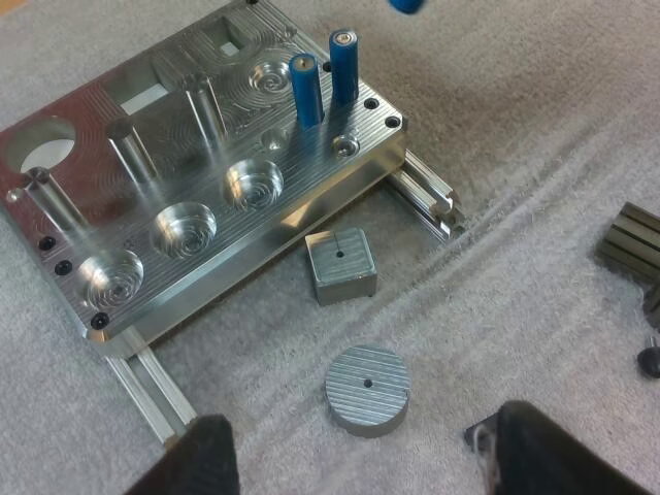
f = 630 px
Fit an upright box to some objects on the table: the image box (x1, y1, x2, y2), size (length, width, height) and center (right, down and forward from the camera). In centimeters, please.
1. round metal cylinder: [26, 167, 88, 231], [1.7, 1.5, 10.2], [-16.2, -1.2, 40.7] cm
2. round metal cylinder: [106, 118, 157, 183], [1.7, 1.7, 10.0], [-12.1, -4.5, 42.4] cm
3. round metal cylinder: [184, 73, 227, 147], [1.7, 1.7, 10.1], [-7.9, -7.4, 43.7] cm
4. square metal block: [305, 228, 377, 305], [4.1, 4.0, 2.9], [0.8, 1.5, 41.9] cm

